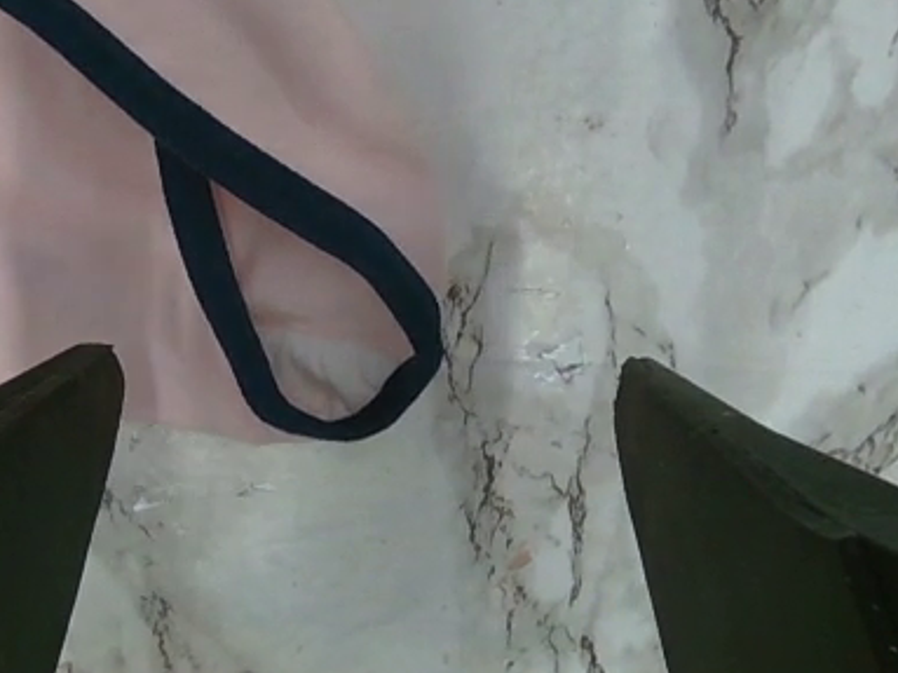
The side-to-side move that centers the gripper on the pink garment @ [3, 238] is 6.9 centimetres to the left.
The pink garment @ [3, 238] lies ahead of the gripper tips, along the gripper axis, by 3.6 centimetres.
